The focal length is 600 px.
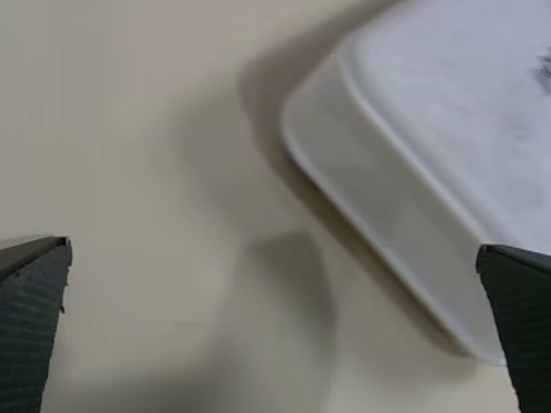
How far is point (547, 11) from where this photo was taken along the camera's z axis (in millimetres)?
192

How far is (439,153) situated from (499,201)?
0.69 inches

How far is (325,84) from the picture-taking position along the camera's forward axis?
126mm

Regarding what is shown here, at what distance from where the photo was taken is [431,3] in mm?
152

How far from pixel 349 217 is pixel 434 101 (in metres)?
0.031

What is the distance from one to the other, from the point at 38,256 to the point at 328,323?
6.6cm

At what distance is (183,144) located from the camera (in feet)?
0.418

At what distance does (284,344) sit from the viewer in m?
0.120

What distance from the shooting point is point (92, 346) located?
9.7cm

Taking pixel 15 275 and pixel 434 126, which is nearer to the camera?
pixel 15 275

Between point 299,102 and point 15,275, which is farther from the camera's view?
point 299,102

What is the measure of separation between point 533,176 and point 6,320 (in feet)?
0.390

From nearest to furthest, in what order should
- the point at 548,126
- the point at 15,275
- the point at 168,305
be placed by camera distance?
the point at 15,275
the point at 168,305
the point at 548,126

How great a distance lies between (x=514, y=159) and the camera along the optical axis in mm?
140

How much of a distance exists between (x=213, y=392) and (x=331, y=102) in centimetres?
6.3

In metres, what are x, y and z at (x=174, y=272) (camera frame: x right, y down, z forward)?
(-0.019, 0.013, 0.113)

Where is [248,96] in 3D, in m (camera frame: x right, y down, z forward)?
(-0.007, -0.027, 0.145)

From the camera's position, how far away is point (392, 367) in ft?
0.437

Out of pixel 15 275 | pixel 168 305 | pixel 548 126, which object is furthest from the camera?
pixel 548 126

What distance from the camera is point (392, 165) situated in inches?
4.91

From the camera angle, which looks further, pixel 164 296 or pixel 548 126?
pixel 548 126

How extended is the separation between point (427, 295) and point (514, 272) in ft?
0.144

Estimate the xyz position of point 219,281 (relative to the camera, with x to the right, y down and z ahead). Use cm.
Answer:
(-1.1, 1.5, 11.8)
